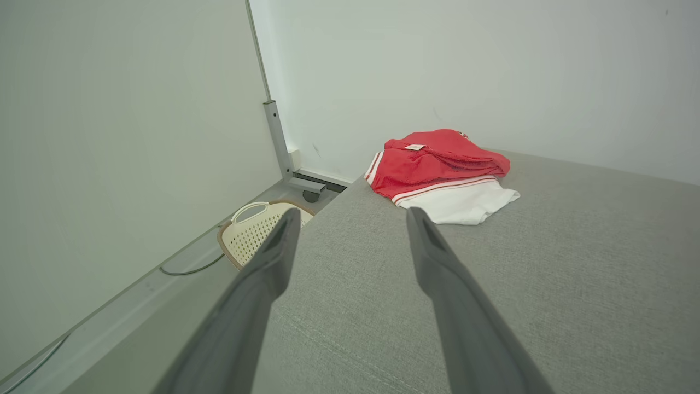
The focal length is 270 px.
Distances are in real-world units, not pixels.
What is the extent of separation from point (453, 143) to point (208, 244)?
77.0 cm

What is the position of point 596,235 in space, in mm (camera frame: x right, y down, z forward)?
(289, 32, 302)

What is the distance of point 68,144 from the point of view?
0.49 meters

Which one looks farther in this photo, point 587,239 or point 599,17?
point 599,17

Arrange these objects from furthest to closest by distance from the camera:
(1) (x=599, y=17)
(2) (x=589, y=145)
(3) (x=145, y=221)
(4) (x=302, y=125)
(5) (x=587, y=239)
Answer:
1. (4) (x=302, y=125)
2. (3) (x=145, y=221)
3. (2) (x=589, y=145)
4. (1) (x=599, y=17)
5. (5) (x=587, y=239)

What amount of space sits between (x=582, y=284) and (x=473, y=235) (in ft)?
0.38

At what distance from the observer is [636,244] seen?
0.931 ft

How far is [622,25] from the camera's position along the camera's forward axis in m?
0.46

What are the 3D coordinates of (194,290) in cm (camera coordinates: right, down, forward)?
(-43.4, 23.0, 72.8)

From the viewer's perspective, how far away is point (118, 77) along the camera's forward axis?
0.54 m

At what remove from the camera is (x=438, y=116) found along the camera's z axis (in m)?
0.73

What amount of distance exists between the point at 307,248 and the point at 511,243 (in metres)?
0.25

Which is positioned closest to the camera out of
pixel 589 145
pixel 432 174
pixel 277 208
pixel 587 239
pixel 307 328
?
pixel 307 328

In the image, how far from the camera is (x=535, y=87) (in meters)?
0.58

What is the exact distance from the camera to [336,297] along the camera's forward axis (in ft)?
0.94

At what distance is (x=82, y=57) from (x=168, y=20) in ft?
0.69

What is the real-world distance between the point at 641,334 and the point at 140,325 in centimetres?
91.4

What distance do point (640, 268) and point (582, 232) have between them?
63 mm

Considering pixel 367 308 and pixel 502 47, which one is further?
pixel 502 47

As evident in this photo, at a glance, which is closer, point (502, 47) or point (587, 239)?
point (587, 239)

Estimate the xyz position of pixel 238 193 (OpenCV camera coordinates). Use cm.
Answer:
(-37.8, -5.0, 88.8)

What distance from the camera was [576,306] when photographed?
0.797 ft

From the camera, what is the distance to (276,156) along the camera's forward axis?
100.9cm
